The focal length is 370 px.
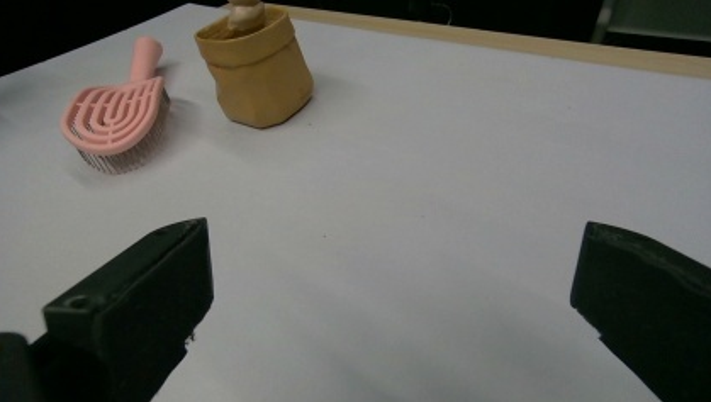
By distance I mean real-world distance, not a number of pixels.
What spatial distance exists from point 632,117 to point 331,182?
223 mm

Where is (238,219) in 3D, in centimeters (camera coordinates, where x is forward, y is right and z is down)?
(24.2, -7.7, 1.2)

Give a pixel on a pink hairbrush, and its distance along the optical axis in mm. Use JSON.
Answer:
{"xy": [117, 104], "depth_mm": 315}

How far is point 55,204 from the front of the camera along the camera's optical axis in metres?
0.28

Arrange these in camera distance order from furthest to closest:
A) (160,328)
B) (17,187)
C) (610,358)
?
(17,187) > (610,358) > (160,328)

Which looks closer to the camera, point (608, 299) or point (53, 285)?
point (608, 299)

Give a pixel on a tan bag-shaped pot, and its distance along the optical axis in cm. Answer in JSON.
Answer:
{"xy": [257, 73], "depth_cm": 28.1}

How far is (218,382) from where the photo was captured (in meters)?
0.17

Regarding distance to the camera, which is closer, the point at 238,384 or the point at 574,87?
the point at 238,384

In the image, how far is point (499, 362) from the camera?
0.16 metres

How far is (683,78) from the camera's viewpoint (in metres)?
0.29

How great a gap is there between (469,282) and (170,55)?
0.47 metres

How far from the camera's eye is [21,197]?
0.948 ft

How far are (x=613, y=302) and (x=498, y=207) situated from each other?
14.9cm

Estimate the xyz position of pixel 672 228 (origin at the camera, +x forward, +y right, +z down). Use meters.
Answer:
(0.195, 0.169, 0.014)

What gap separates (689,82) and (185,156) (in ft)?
1.32

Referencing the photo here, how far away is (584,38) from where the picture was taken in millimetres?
1403

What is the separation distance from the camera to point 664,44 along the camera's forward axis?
1448 mm

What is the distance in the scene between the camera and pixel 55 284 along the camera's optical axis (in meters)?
0.22
